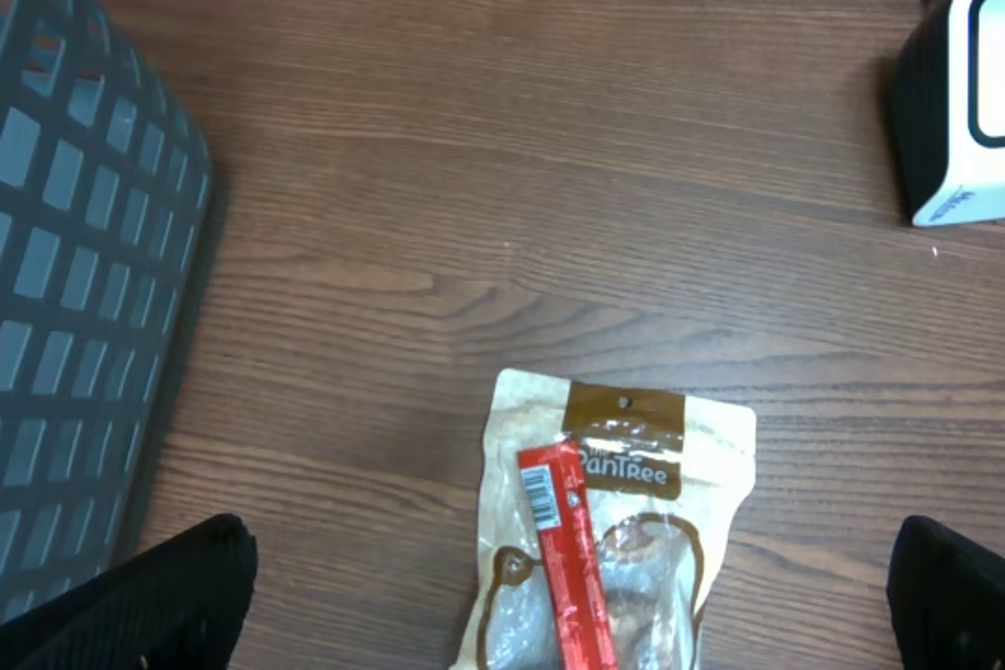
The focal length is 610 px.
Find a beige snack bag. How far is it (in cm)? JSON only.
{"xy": [667, 443], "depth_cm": 34.6}
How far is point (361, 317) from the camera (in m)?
0.374
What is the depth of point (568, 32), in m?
0.410
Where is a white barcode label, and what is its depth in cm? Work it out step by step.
Pixel: (535, 475)
Opposite edges: (534, 468), (549, 527)
Apparent size = √((549 - 534)² + (527 - 468)²) = 61 px
Real size ≈ 3.2 cm
Distance from the camera = focal length × real size / apparent size = 610 × 3.2 / 61 = 32.0 cm
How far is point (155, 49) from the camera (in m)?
0.405
